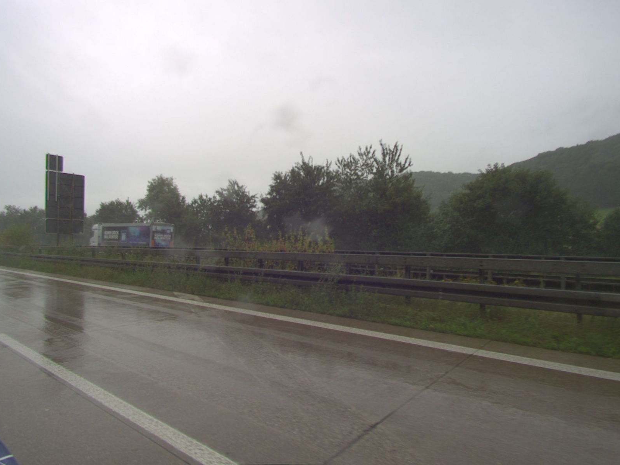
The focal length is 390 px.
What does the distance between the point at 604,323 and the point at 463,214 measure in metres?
26.2

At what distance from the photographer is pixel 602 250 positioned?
87.4 feet

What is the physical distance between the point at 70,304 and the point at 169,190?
45.5m

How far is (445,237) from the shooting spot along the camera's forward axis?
33.6 metres

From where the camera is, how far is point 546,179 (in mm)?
27014

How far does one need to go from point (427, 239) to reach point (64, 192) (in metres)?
26.3

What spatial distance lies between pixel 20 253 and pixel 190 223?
2717 centimetres

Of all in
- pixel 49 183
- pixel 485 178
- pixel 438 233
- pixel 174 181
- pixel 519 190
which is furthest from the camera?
pixel 174 181

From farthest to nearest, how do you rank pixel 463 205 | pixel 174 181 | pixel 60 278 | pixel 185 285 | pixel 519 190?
pixel 174 181 → pixel 463 205 → pixel 519 190 → pixel 60 278 → pixel 185 285

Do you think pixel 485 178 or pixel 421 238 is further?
pixel 421 238

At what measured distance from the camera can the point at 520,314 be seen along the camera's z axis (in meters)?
6.53

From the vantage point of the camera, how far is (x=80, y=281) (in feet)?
47.3

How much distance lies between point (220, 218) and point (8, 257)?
85.4 feet

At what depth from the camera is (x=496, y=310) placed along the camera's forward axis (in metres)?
6.60

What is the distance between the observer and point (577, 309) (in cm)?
567

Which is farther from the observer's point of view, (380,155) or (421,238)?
(380,155)

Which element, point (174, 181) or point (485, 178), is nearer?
point (485, 178)

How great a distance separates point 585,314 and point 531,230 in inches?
992

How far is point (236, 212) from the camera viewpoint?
4500cm

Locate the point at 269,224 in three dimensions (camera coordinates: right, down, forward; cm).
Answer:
(-453, -86, 4209)

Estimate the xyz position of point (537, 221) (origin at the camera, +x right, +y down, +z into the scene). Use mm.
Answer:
(15363, -740, 27556)

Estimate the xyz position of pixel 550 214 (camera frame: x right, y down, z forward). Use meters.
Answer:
(17.01, -1.28, 28.93)

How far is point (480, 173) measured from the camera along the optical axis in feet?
100
